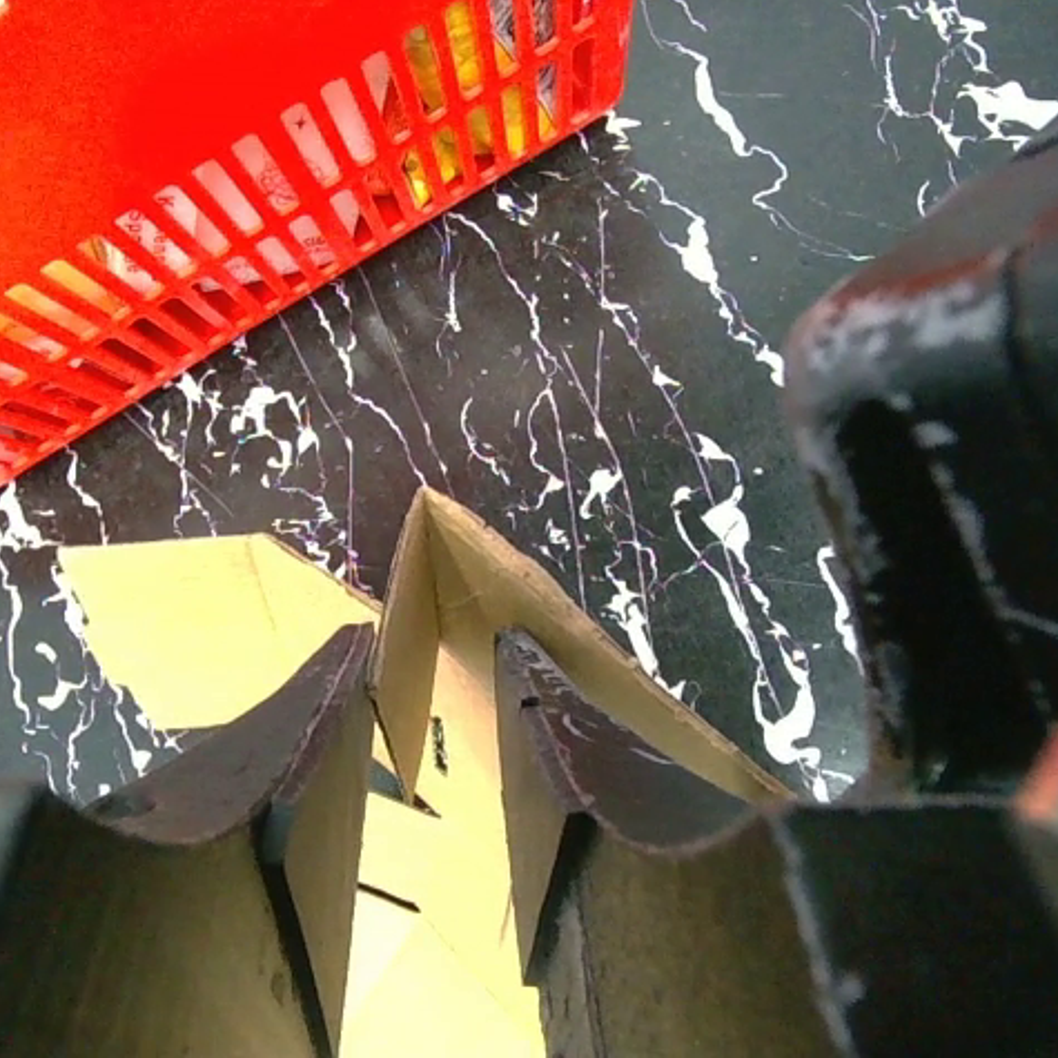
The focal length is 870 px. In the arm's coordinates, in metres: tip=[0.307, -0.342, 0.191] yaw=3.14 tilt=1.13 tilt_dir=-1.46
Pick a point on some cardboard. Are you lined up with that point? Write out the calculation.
Cardboard: at (437, 978)
Where the gripper would land if it went straight down: (456, 655)
Error right in the picture: about -0.038 m
Error up in the picture: about -0.092 m
Picture right, in the arm's axes = (cos(yaw), sin(yaw)) = (cos(3.14), sin(3.14)) = (-1.000, 0.002)
Picture up, in the arm's axes = (-sin(yaw), cos(yaw)) = (-0.002, -1.000)
Move = error right * picture right + error up * picture up = -0.038 * (-1.000, 0.002) + (-0.092) * (-0.002, -1.000) = (0.038, 0.092) m
New position = tip + move = (0.307, -0.342) + (0.038, 0.092) = (0.345, -0.250) m
Length of the move = sqrt(0.038^2 + 0.092^2) = 0.100 m
Lined up (within 0.02 m)? 0.100 >= 0.02, so no
